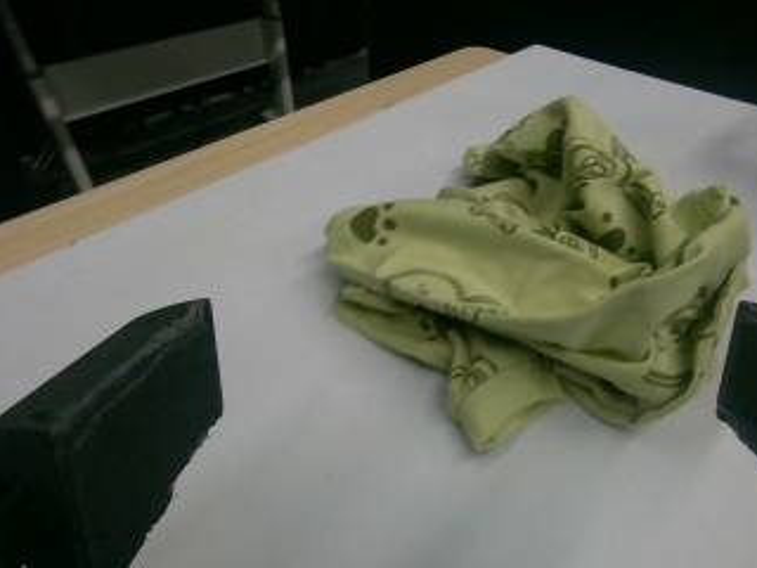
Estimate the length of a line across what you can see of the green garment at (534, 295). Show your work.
Actual size ≈ 17.3 cm
Edges: (414, 358), (732, 194)
Apparent size = sqrt((732 - 414)^2 + (358 - 194)^2) = 358 px
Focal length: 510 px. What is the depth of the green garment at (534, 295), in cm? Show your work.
Distance from the camera = focal length * actual size / apparent size = 510 * 17.3 / 358 = 24.6 cm
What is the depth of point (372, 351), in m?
0.278
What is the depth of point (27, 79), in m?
1.276
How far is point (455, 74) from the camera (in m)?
0.648
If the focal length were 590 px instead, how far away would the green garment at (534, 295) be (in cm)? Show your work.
Distance from the camera = focal length * actual size / apparent size = 590 * 17.3 / 358 = 28.5 cm
